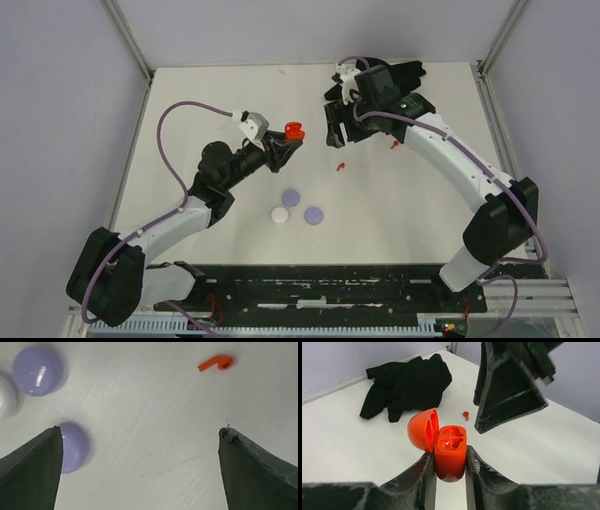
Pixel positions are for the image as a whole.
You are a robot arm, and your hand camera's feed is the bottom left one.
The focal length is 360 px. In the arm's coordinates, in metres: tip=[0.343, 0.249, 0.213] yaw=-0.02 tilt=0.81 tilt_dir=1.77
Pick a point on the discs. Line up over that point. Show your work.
Discs: pixel (38, 370)
Going straight down, the gripper lands at: (186, 391)
Offset right in the image ≈ -0.139 m
Offset up in the image ≈ 0.019 m
Image right, in the arm's axes = (cos(yaw), sin(yaw)) = (cos(-0.02), sin(-0.02)) = (1.000, -0.020)
Image up, in the arm's axes = (-sin(yaw), cos(yaw)) = (0.020, 1.000)
Move = offset right * image right + offset up * image up = -0.139 * (1.000, -0.020) + 0.019 * (0.020, 1.000) = (-0.139, 0.022) m
New position = tip + move = (0.343, 0.249) + (-0.139, 0.022) = (0.204, 0.271) m
Length of the move = sqrt((-0.139)^2 + 0.022^2) = 0.141 m
Lined up to begin with (within 0.02 m)? 0.141 >= 0.02, so no
